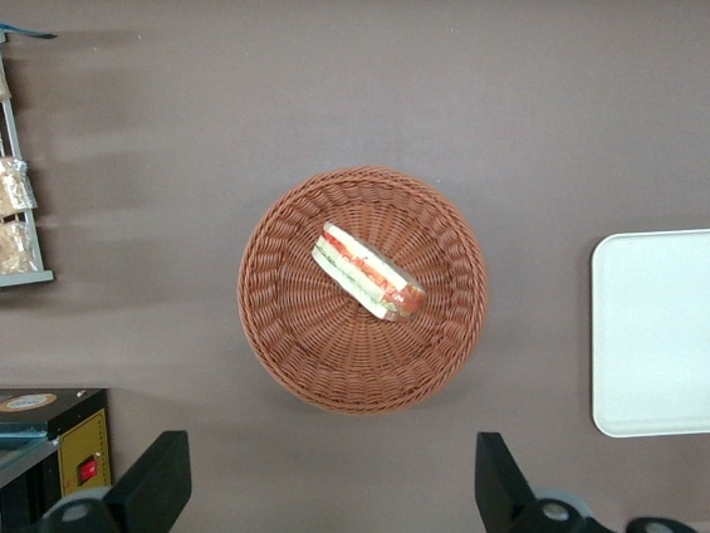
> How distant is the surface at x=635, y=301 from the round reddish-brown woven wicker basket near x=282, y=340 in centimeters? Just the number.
45.2
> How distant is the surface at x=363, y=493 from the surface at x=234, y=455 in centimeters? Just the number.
18.2
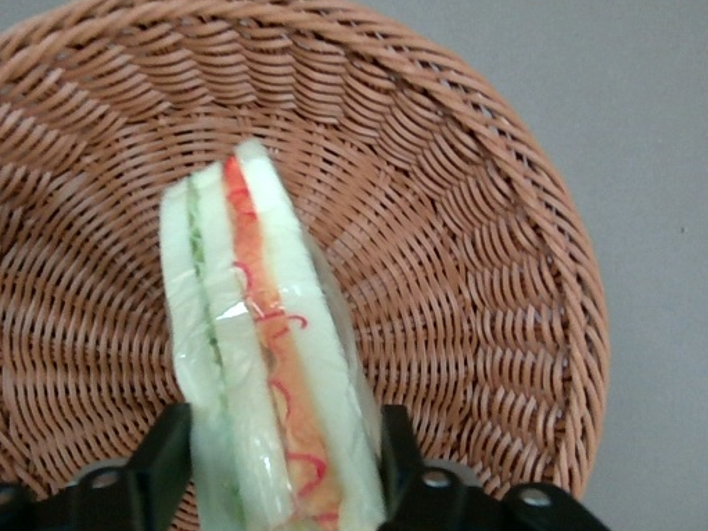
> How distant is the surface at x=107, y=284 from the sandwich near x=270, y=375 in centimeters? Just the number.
11.7
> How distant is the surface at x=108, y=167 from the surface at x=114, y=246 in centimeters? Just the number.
3.4
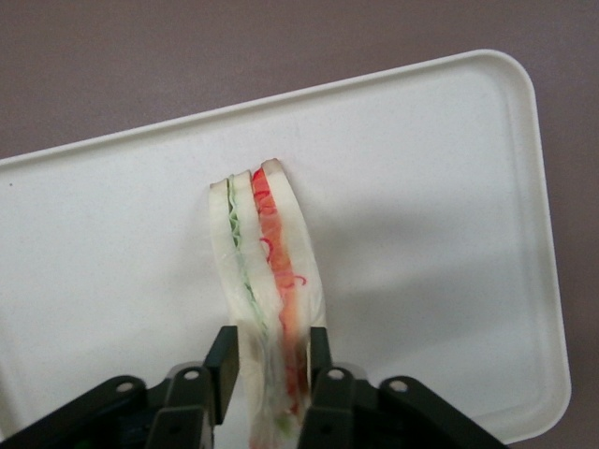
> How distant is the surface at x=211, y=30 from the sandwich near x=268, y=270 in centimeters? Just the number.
15.0
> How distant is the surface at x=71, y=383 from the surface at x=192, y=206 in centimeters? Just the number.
14.5
